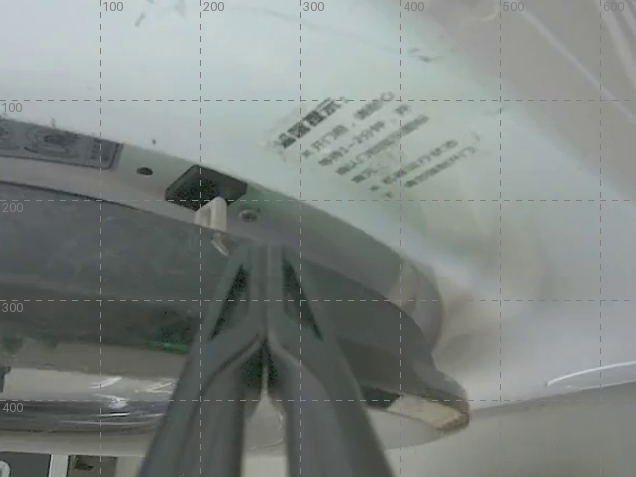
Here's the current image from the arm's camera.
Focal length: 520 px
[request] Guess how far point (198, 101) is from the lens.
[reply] Approximately 10.1 cm.
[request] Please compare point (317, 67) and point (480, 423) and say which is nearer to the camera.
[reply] Point (317, 67).
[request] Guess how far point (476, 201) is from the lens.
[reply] Approximately 13.7 cm.
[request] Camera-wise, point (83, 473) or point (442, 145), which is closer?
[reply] Point (442, 145).
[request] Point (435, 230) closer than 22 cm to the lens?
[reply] Yep.
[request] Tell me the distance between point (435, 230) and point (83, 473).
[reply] Approximately 130.8 cm.
